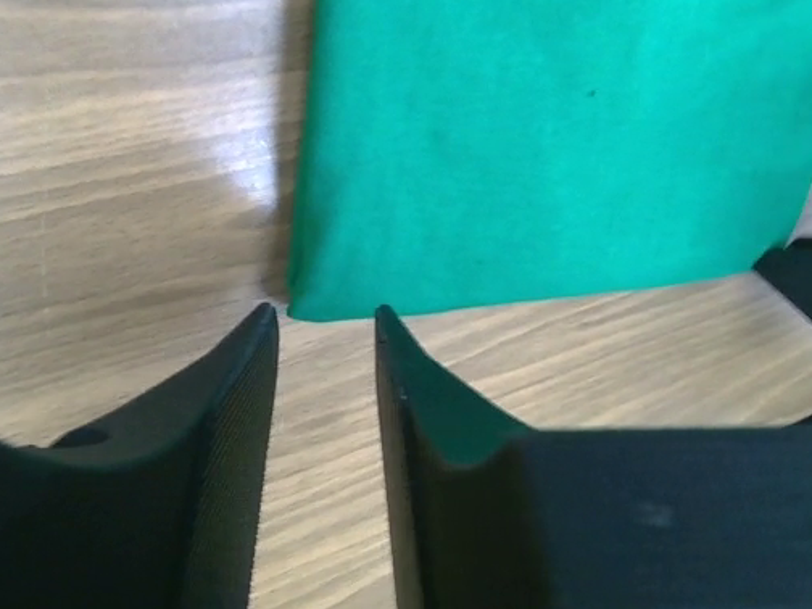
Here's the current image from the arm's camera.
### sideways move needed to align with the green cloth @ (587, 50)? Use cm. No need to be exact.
right by 8 cm

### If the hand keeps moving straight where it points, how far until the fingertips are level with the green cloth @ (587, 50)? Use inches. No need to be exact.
approximately 3 in

